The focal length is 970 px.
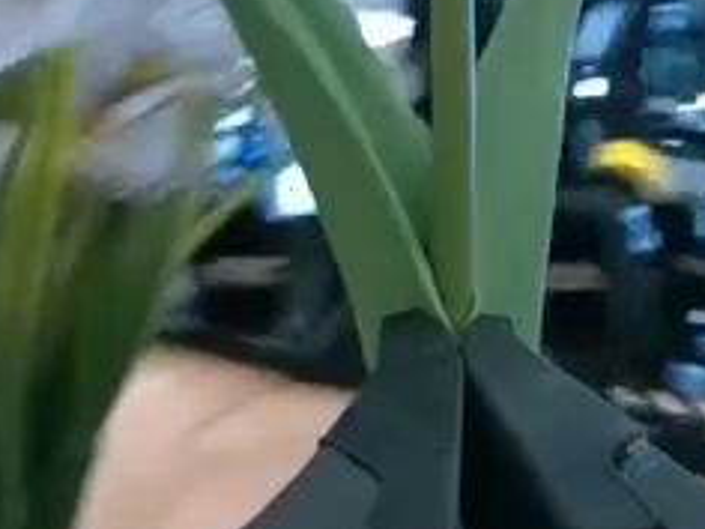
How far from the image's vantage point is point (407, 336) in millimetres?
101

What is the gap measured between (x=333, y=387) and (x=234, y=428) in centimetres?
11.6

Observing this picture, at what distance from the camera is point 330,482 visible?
70 mm

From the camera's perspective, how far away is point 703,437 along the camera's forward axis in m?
0.74

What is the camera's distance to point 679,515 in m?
0.07

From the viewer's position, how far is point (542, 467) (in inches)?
2.90

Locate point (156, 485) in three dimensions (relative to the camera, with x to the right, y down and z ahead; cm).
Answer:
(-11.9, 13.4, 59.7)

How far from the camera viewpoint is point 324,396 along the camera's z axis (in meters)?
0.78

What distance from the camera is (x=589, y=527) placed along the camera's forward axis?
6.5 centimetres

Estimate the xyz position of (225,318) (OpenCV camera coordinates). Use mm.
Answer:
(-108, 45, 832)

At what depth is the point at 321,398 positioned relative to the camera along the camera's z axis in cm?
77.7

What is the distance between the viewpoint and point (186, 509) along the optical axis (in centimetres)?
57.4

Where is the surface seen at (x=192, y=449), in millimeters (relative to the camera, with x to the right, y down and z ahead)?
(-106, 122, 651)
